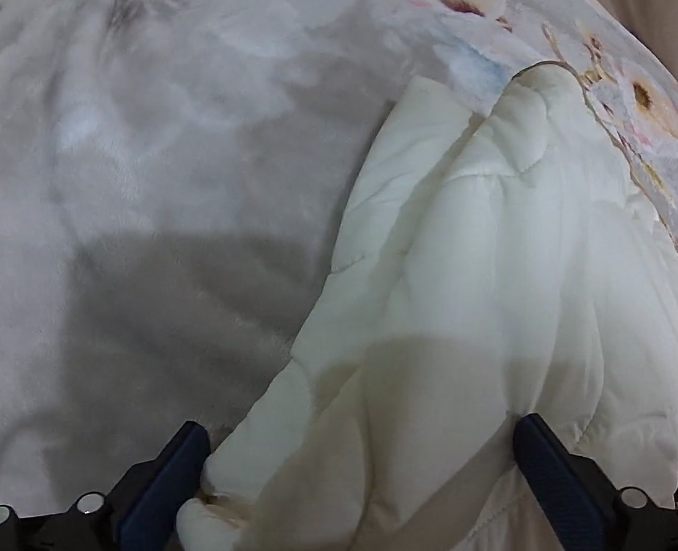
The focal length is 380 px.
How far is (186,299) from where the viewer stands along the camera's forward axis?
4.86 inches

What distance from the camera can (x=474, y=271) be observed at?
10.4 centimetres

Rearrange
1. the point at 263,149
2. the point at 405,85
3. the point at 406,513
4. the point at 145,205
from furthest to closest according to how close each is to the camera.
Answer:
the point at 405,85 > the point at 263,149 > the point at 145,205 > the point at 406,513

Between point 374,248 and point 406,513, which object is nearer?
point 406,513

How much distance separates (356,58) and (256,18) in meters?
0.07

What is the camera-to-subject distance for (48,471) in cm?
8.7

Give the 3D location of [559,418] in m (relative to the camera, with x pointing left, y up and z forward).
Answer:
(-0.073, -0.046, 0.105)

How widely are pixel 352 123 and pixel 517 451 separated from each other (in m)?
0.15

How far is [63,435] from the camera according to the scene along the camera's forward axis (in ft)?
0.31

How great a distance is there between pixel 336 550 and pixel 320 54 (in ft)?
0.72

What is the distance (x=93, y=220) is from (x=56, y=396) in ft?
0.21

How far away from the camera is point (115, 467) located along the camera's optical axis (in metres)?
0.10

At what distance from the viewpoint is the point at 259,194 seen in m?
0.15

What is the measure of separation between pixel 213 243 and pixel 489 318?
3.81 inches

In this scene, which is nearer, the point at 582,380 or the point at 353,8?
the point at 582,380

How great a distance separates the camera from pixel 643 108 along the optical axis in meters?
0.32

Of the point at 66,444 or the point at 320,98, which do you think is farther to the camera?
the point at 320,98

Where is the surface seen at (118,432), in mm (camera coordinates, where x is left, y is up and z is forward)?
(72, -49, 101)

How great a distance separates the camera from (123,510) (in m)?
0.06

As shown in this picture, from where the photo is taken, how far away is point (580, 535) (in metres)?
0.06

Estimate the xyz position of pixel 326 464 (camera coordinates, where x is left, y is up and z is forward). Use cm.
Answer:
(0.3, -4.5, 8.3)

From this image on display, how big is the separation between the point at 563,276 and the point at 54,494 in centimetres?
19.1

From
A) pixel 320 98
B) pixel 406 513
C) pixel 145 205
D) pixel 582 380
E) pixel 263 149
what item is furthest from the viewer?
pixel 320 98
